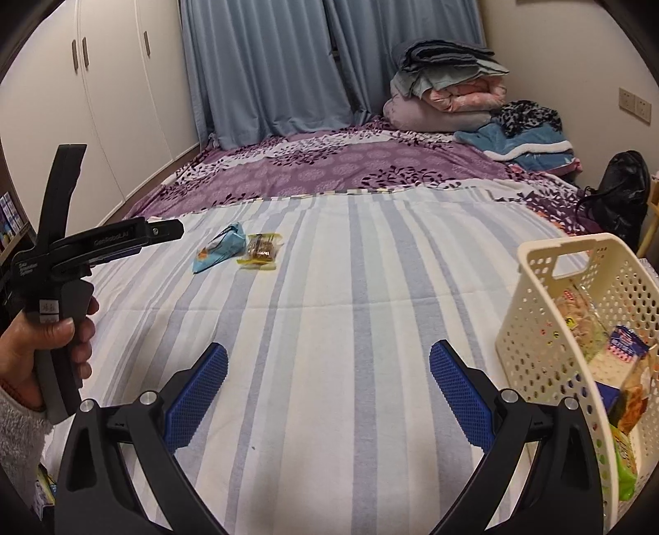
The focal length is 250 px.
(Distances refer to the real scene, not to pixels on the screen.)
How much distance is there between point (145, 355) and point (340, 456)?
0.266 m

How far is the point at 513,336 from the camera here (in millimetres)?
164

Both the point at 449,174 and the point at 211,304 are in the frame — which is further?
the point at 449,174

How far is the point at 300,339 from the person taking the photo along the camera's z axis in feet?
0.816

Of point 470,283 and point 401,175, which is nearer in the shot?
point 470,283

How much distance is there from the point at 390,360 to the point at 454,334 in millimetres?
70

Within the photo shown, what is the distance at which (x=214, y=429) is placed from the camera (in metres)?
0.178

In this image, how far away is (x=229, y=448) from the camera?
0.539 ft

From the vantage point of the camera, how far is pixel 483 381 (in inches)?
2.89

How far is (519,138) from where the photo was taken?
74.6cm

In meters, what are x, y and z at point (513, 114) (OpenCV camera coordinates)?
(0.829, -0.707, 0.741)

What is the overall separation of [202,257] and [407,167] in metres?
0.705

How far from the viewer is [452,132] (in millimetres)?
1044

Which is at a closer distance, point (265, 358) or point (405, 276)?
point (265, 358)

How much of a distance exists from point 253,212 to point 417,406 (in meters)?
0.606

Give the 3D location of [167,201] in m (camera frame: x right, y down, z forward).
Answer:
(-0.702, -0.303, 0.906)

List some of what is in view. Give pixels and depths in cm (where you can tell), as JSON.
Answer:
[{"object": "cream perforated basket", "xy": [547, 313]}, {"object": "black bag", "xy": [622, 193]}, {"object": "teal packet", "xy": [218, 250], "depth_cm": 38.2}]

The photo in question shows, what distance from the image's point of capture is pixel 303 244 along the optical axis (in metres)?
0.387
